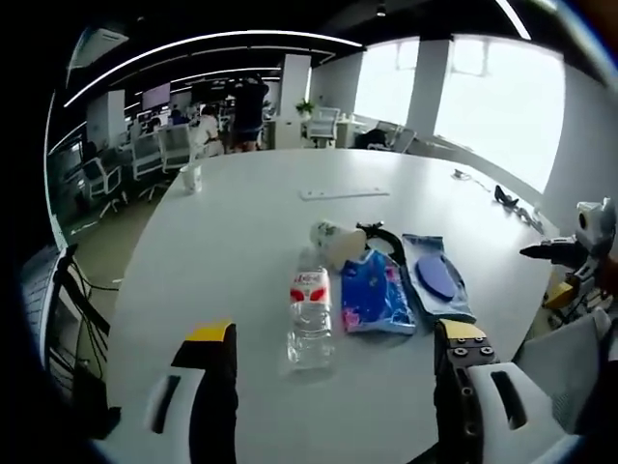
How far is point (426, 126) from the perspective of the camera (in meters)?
2.43

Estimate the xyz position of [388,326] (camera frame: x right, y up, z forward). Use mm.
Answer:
(75, -110, 233)

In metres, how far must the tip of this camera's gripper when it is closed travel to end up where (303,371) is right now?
0.13

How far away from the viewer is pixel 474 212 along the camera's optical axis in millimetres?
643

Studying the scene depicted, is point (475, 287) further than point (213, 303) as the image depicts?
Yes

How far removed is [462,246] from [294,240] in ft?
1.34

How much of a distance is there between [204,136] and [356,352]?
8.201 feet

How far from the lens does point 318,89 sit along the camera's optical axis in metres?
4.92

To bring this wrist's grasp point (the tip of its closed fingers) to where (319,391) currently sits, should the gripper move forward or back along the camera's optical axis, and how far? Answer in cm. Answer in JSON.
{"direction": "forward", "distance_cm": 5.8}

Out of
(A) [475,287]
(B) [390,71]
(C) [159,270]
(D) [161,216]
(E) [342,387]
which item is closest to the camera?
(E) [342,387]

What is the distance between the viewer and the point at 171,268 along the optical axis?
289mm

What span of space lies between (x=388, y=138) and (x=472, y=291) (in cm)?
274.5

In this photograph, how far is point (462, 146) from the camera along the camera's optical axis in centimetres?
199.4

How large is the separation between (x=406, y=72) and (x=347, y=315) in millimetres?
3861

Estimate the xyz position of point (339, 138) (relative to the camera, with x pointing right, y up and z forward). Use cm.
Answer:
(17.5, 170.1, 321.2)

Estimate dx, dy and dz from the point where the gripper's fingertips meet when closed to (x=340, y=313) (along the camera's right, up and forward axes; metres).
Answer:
(0.018, -0.055, 0.150)

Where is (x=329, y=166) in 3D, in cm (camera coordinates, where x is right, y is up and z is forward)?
(0.3, 28.8, 79.1)

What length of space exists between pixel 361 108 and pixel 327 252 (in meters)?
4.41

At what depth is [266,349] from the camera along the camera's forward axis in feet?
0.71

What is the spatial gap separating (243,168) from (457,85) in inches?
112.96

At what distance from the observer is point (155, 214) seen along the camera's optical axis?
1.370ft

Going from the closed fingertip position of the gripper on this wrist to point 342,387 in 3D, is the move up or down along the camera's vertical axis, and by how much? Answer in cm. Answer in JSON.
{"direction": "down", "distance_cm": 12.0}

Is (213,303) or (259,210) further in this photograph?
(259,210)

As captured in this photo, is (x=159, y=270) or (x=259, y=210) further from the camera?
(x=259, y=210)

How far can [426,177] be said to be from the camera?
88.4 centimetres

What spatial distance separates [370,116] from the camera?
353.8 cm

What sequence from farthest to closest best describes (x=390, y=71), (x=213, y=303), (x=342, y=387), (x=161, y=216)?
(x=390, y=71)
(x=161, y=216)
(x=213, y=303)
(x=342, y=387)
